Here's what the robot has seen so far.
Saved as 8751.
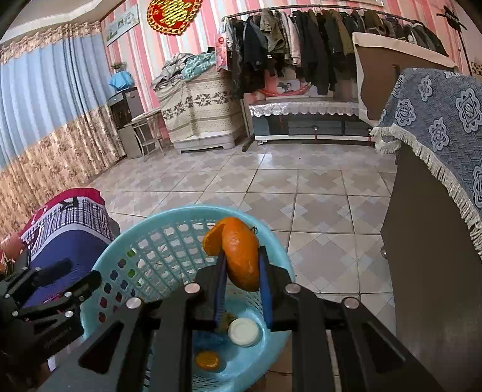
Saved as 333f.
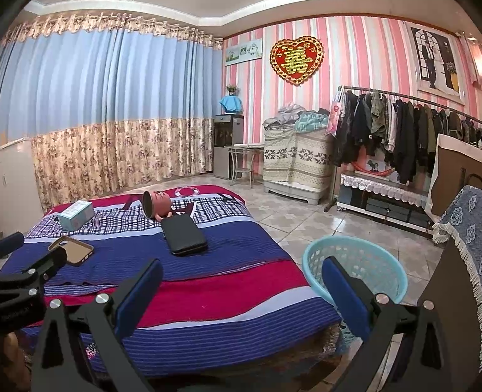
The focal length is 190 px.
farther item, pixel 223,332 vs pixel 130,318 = pixel 223,332
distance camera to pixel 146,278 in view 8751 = 26.9 cm
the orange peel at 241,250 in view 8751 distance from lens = 10.6 cm
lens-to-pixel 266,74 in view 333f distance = 252.9 cm
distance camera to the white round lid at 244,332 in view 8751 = 29.7 cm
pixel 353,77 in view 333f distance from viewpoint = 176.5 cm
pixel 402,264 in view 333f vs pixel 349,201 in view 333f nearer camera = pixel 402,264 in view 333f
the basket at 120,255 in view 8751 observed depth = 23.5 cm
